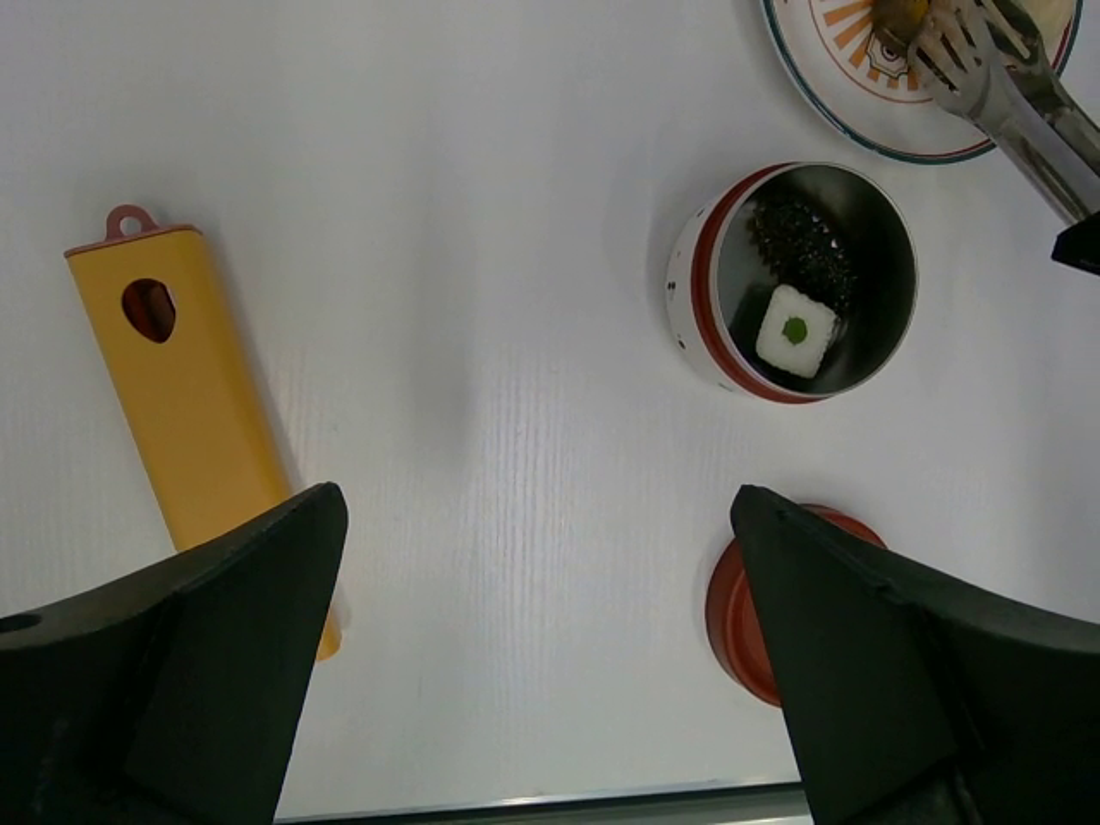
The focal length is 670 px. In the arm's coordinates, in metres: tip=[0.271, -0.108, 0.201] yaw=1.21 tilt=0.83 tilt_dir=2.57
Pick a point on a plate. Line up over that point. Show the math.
Plate: pixel (865, 90)
Going straight down, the gripper lands at: (459, 434)
Gap right in the picture ≈ 0.217 m
Gap up in the picture ≈ 0.189 m
Picture right, in the arm's axes = (cos(yaw), sin(yaw)) = (cos(1.21), sin(1.21)) = (0.353, 0.936)
Picture up, in the arm's axes = (-sin(yaw), cos(yaw)) = (-0.936, 0.353)
Move = gap right · picture right + gap up · picture up = 0.217 · (0.353, 0.936) + 0.189 · (-0.936, 0.353) = (-0.100, 0.270) m
Goal = tip + move = (0.271, -0.108) + (-0.100, 0.270) = (0.171, 0.162) m
Distance to move = √((-0.100)² + 0.270²) = 0.288 m
Lined up already (within 0.02 m)? 0.288 ≥ 0.02, so no
